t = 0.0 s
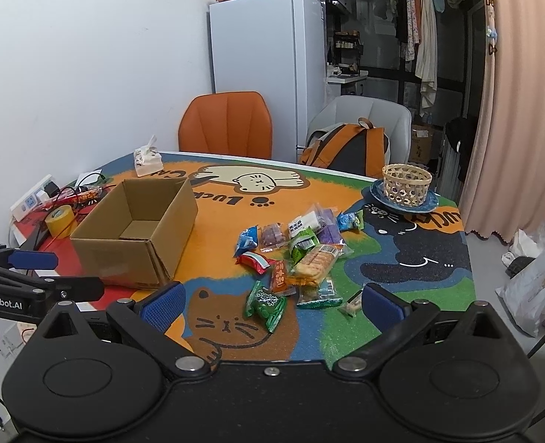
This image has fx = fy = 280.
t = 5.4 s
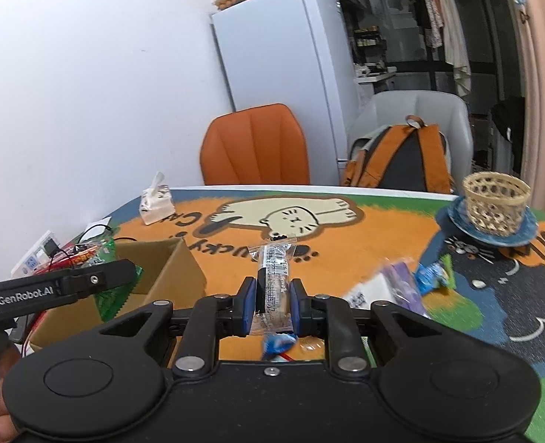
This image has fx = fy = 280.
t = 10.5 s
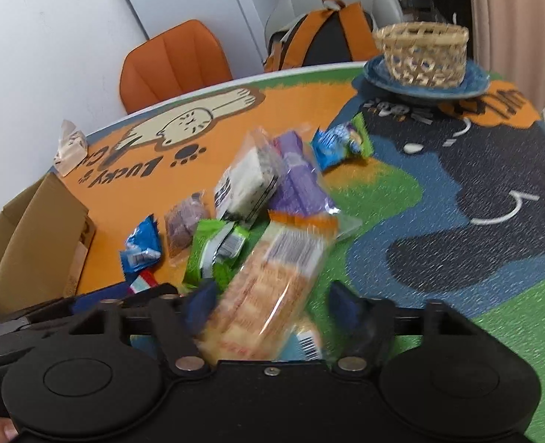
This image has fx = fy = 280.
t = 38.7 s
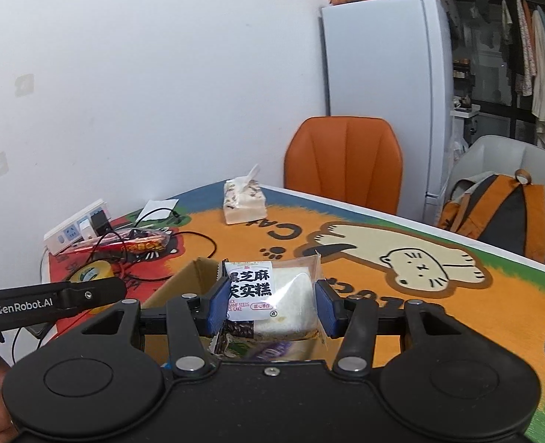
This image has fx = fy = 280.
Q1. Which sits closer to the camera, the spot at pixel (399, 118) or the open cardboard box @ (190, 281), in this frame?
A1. The open cardboard box @ (190, 281).

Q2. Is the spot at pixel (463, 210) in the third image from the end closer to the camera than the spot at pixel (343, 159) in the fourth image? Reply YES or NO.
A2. YES.

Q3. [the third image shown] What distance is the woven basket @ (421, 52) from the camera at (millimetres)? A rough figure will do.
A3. 210 mm.

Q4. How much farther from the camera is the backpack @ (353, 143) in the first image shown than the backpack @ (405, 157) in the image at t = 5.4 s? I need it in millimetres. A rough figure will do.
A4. 243 mm.

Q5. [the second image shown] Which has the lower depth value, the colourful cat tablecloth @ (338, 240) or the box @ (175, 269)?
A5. The box.

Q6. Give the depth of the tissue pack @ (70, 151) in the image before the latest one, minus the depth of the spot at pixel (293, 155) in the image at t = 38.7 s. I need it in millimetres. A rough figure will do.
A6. -571 mm.

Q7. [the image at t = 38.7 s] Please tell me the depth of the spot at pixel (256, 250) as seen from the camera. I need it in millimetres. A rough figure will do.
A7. 485 mm.

